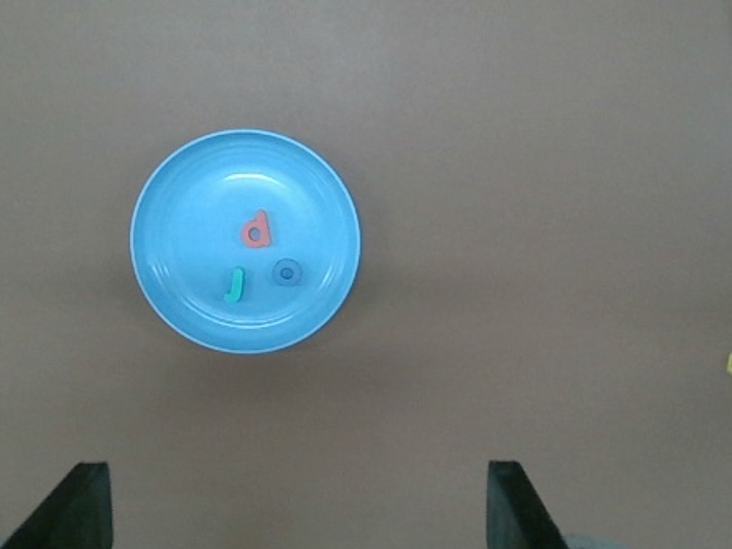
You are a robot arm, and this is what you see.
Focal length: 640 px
In the wrist-mounted camera's picture, how far above or below the tool's aim does the blue plate near column 245, row 234 appear? (Unit: inches)
=> About 1.0 in up.
What's the approach-axis offset to the blue plate near column 245, row 234 from the fingertips? (Unit: inches)
=> Something like 16.1 in.
How far to the left or right of where the gripper is pointing is the blue plate near column 245, row 234? (Unit: inches)
=> Probably 3.0 in left.
